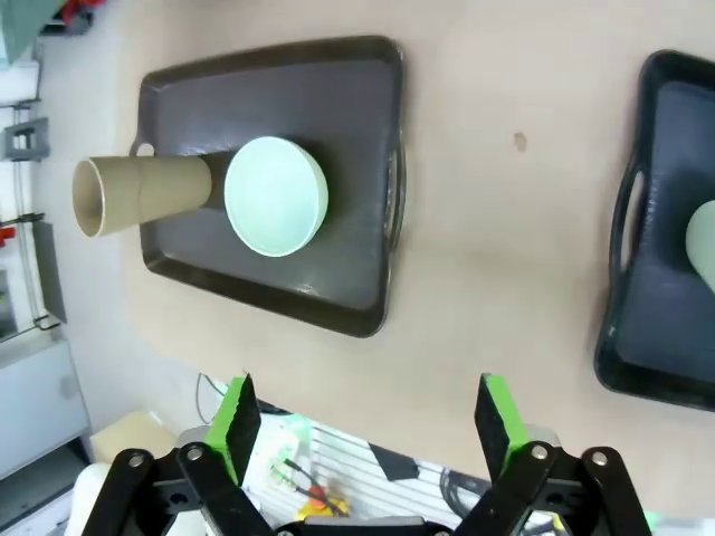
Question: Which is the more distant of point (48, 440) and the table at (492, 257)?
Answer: Point (48, 440).

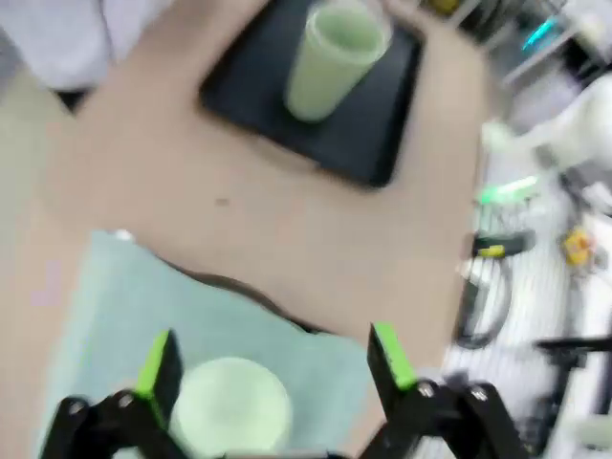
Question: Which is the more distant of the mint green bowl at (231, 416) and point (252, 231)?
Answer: Point (252, 231).

